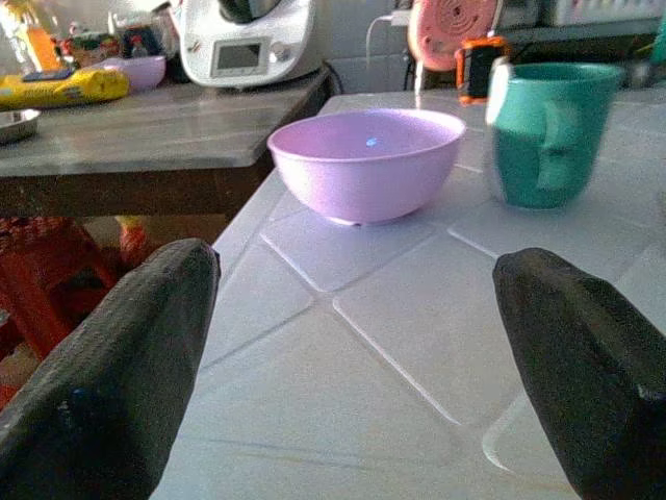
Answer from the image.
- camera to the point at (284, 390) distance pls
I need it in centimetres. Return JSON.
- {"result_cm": 18.0}
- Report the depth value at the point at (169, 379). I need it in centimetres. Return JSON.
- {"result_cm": 7.2}
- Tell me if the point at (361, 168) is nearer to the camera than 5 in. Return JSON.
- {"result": false}
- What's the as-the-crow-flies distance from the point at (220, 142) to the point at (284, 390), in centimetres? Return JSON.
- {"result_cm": 45.6}
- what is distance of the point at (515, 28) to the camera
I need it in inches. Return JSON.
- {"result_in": 28.3}
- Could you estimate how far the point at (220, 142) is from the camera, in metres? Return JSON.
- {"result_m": 0.569}
